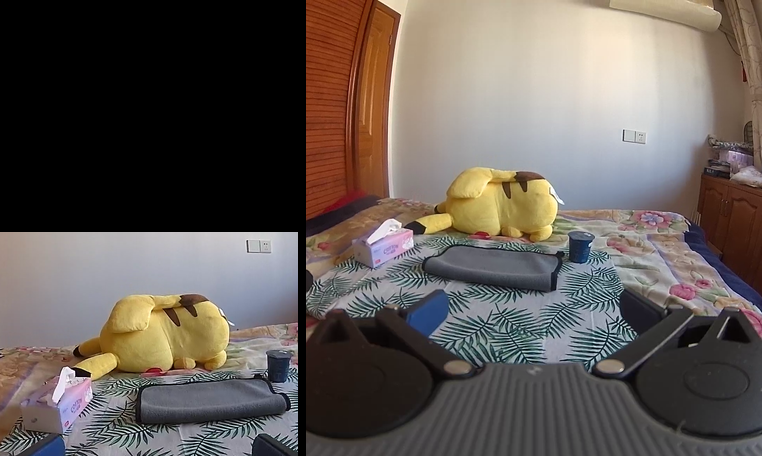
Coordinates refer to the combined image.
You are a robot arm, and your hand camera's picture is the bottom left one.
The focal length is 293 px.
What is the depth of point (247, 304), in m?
1.80
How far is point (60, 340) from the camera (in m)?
1.82
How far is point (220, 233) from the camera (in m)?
1.65
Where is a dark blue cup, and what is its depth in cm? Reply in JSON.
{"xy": [278, 364], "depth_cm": 63.9}
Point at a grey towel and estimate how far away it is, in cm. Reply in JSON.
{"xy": [211, 399], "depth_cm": 56.7}
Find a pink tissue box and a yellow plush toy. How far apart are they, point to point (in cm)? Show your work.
Pink tissue box: pixel (59, 408), depth: about 46.8 cm
Yellow plush toy: pixel (162, 339), depth: about 80.5 cm
Offset in the image plane: about 22.8 cm
Depth offset = 80.5 - 46.8 = 33.7 cm
Straight-line distance = sqrt(offset in the image plane^2 + depth offset^2) = sqrt(22.8^2 + 33.7^2) = 40.7 cm
